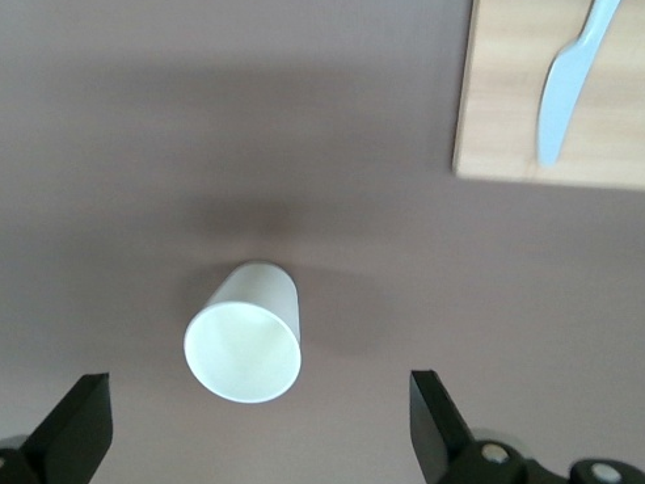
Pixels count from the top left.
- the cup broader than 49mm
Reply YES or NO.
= YES.
